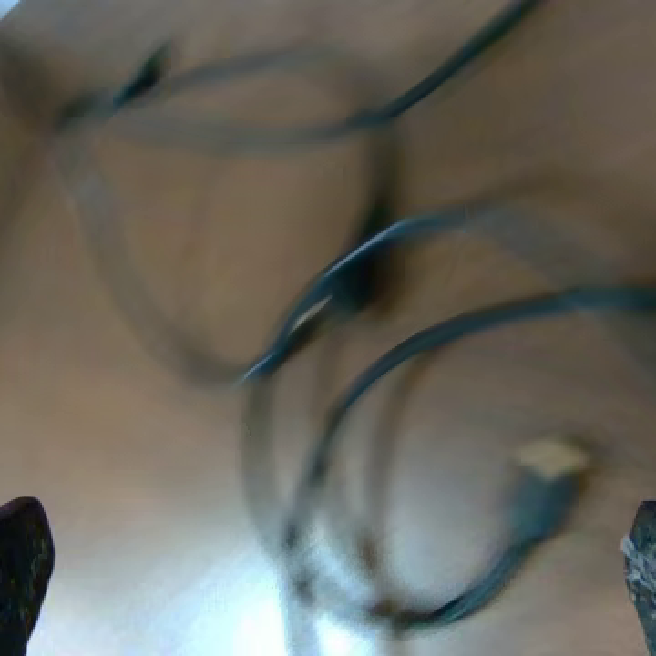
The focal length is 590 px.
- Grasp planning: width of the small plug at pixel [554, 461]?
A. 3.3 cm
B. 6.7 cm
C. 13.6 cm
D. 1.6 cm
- D
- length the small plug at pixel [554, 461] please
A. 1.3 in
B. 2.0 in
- A
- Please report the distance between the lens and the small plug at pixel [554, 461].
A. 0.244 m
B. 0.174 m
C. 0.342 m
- B
